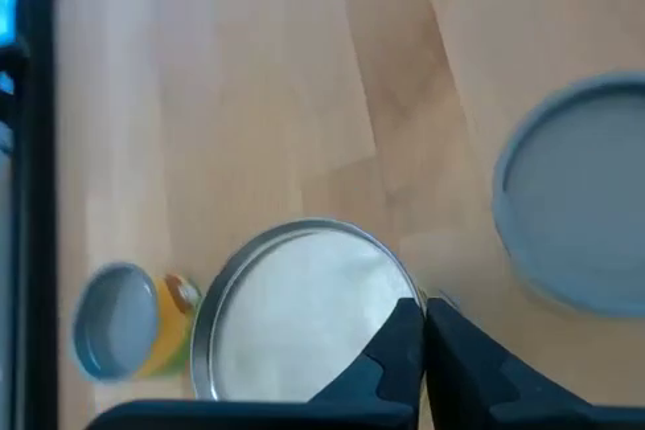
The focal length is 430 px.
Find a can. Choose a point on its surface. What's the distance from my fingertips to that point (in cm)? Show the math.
Where the fingertips would meet: at (418, 317), depth ≈ 11.0 cm
Can: at (135, 308), depth ≈ 22.7 cm
Ahead = object depth - fingertip depth = 22.7 - 11.0 = 11.7 cm
Right of the fingertips ≈ -14.0 cm
Down from the fingertips ≈ 1.6 cm
Total distance = sqrt(ahead^2 + right^2 + down^2) = sqrt(11.7^2 + (-14.0)^2 + 1.6^2) = 18.3 cm
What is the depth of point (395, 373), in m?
0.07
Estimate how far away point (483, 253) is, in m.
0.20
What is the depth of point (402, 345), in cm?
7.7
